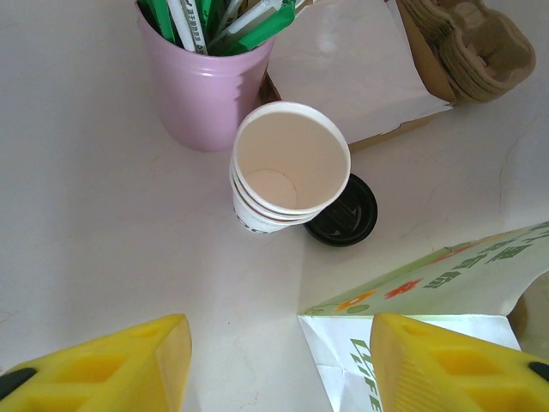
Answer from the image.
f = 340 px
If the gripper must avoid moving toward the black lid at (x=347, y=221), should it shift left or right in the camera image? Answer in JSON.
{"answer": "left"}
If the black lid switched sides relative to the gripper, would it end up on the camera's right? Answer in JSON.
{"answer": "no"}
